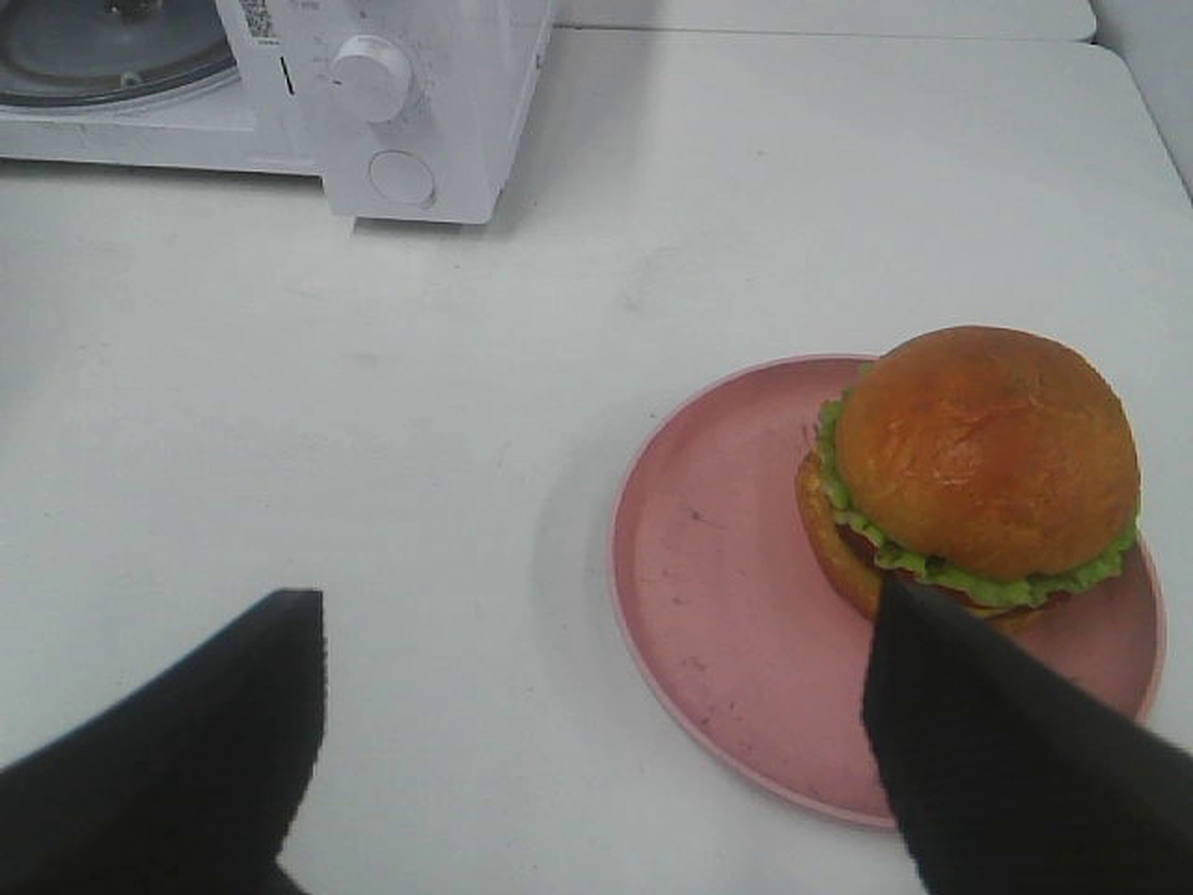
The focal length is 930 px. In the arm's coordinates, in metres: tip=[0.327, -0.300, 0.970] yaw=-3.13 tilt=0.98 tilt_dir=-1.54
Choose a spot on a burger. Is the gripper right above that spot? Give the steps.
Burger: at (979, 476)
Where the gripper would land: below the picture
Offset right in the picture ≈ 0.128 m
Offset up in the picture ≈ 0.119 m
Picture right, in the arm's axes = (cos(yaw), sin(yaw)) = (cos(-3.13), sin(-3.13)) = (-1.000, -0.012)
Picture up, in the arm's axes = (-sin(yaw), cos(yaw)) = (0.012, -1.000)
Move = offset right × picture right + offset up × picture up = 0.128 × (-1.000, -0.012) + 0.119 × (0.012, -1.000) = (-0.127, -0.121) m
New position = tip + move = (0.327, -0.300) + (-0.127, -0.121) = (0.200, -0.421) m
Length of the move = √((-0.127)² + (-0.121)²) = 0.175 m
Lined up (within 0.02 m)? 0.175 ≥ 0.02, so no
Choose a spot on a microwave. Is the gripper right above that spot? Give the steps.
Microwave: at (431, 96)
Where the gripper would land: below the picture
Offset right in the picture ≈ -0.081 m
Offset up in the picture ≈ 0.353 m
Picture right, in the arm's axes = (cos(yaw), sin(yaw)) = (cos(-3.13), sin(-3.13)) = (-1.000, -0.012)
Picture up, in the arm's axes = (-sin(yaw), cos(yaw)) = (0.012, -1.000)
Move = offset right × picture right + offset up × picture up = -0.081 × (-1.000, -0.012) + 0.353 × (0.012, -1.000) = (0.085, -0.352) m
New position = tip + move = (0.327, -0.300) + (0.085, -0.352) = (0.412, -0.652) m
Length of the move = √(0.085² + (-0.352)²) = 0.362 m
Lined up (within 0.02 m)? 0.362 ≥ 0.02, so no
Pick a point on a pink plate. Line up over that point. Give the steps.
Pink plate: at (727, 580)
Where the gripper would land: below the picture
Offset right in the picture ≈ 0.053 m
Offset up in the picture ≈ 0.121 m
Picture right, in the arm's axes = (cos(yaw), sin(yaw)) = (cos(-3.13), sin(-3.13)) = (-1.000, -0.012)
Picture up, in the arm's axes = (-sin(yaw), cos(yaw)) = (0.012, -1.000)
Move = offset right × picture right + offset up × picture up = 0.053 × (-1.000, -0.012) + 0.121 × (0.012, -1.000) = (-0.052, -0.122) m
New position = tip + move = (0.327, -0.300) + (-0.052, -0.122) = (0.275, -0.422) m
Length of the move = √((-0.052)² + (-0.122)²) = 0.133 m
Lined up before the move (within 0.02 m)? 0.133 ≥ 0.02, so no
